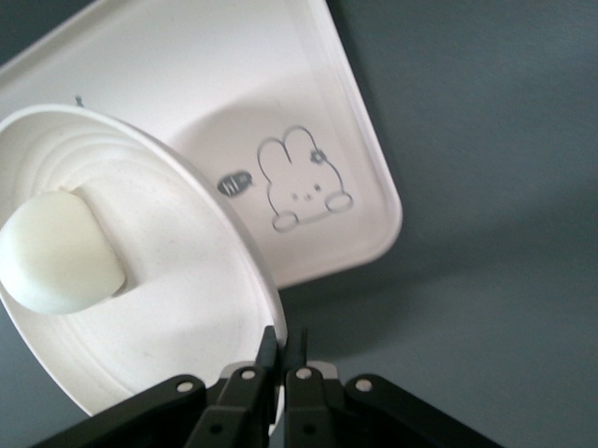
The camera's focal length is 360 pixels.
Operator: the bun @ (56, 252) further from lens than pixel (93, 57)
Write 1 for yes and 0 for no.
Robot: 0
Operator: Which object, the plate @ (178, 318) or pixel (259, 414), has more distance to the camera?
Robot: The plate @ (178, 318).
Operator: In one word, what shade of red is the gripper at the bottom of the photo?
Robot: Black
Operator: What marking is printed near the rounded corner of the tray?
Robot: A line-drawn cartoon rabbit
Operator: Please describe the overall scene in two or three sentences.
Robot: A pale, smooth, rounded object rests in a shallow white dish that overlaps a white tray with rounded corners. Both lie on a plain dark grey surface. The dark jaws of a gripper extend into view from the bottom edge, close to the rim of the dish.
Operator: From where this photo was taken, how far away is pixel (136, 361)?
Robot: Around 0.209 m.
